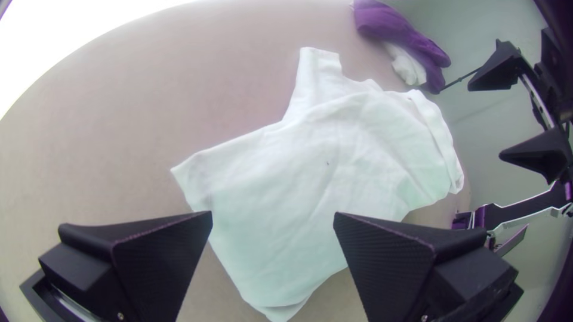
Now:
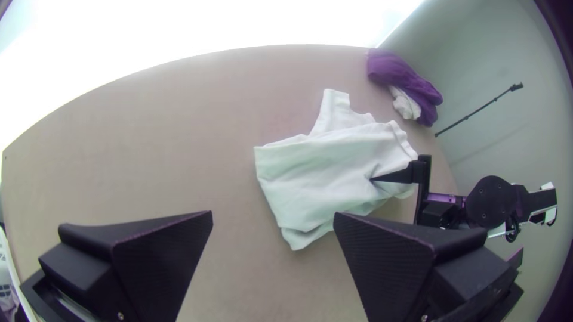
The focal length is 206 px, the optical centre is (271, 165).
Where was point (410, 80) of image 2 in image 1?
[411, 35]
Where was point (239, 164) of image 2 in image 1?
[164, 201]
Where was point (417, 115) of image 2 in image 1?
[423, 81]
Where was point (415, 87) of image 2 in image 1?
[417, 44]
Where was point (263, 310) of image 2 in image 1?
out of view
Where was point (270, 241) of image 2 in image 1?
[236, 310]
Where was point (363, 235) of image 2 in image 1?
on the gripper
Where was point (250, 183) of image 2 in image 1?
hidden
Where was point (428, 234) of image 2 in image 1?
on the gripper
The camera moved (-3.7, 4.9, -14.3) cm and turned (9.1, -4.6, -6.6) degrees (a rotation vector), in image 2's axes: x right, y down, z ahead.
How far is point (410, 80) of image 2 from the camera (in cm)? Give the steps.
In image 1: (411, 35)
Lens distortion: too large to triangulate
Estimated depth ≈ 48.8 cm
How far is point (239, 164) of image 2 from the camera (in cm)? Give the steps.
In image 1: (164, 201)
Lens distortion: too large to triangulate
Estimated depth ≈ 30.5 cm
